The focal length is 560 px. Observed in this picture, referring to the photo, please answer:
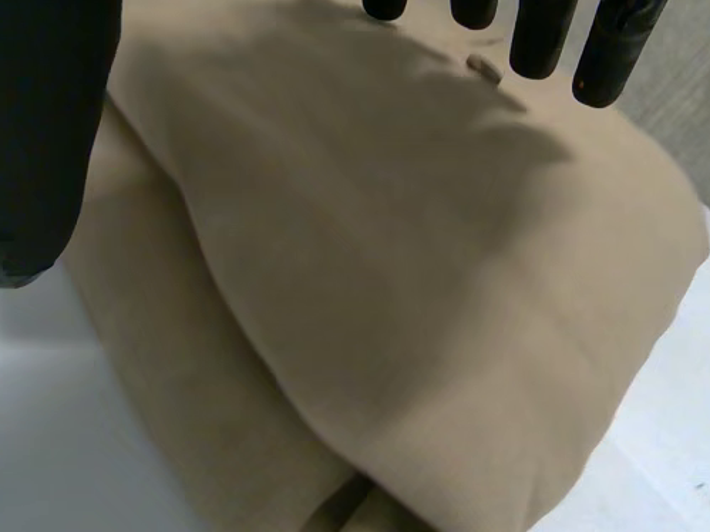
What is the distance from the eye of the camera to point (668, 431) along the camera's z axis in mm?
202

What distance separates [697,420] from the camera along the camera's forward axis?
0.220m

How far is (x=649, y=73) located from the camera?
0.632 m

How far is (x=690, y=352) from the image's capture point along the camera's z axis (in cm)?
26.5

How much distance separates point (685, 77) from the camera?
610 millimetres

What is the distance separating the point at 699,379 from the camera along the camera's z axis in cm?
24.9

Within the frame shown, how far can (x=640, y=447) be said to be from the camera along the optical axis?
185 millimetres
